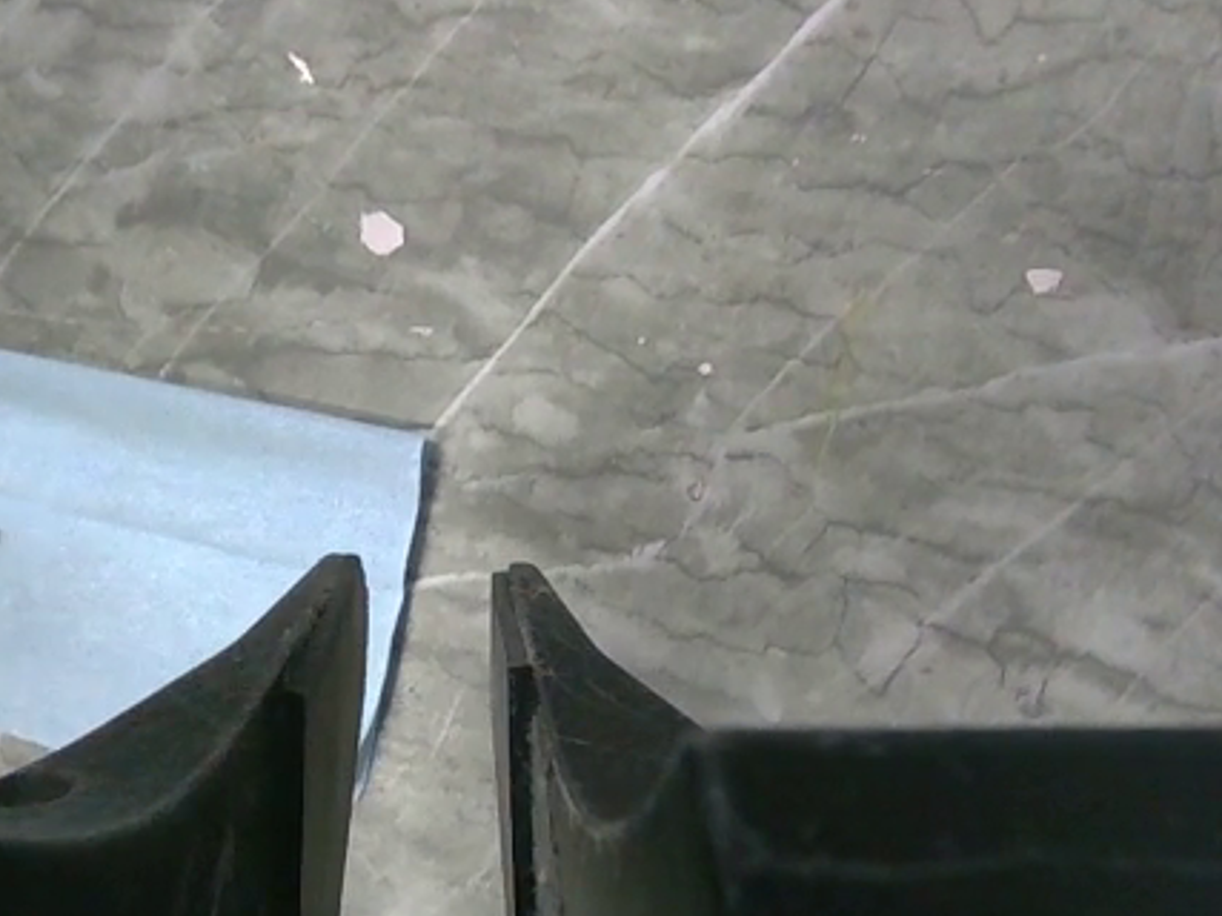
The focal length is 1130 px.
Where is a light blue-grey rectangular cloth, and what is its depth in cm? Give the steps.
Location: (7, 539)
Endpoints: (6, 730), (85, 366)
Size in the image = sqrt((85 - 6)^2 + (730 - 366)^2) = 372 px
Physical size: about 6.8 cm
Depth = focal length * physical size / size in the image = 1130 * 6.8 / 372 = 20.7 cm
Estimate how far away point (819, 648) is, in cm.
16.8
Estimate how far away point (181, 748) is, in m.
0.080
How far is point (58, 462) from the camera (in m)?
0.197
